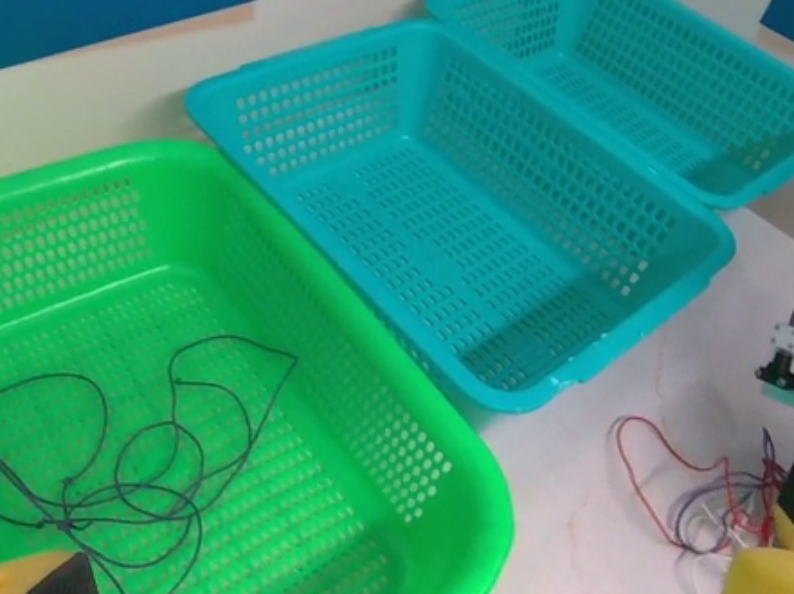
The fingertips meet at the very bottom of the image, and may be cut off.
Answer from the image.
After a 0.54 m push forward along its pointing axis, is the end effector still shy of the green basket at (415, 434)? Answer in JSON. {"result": false}
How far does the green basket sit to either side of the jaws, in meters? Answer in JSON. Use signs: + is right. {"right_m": 0.006}
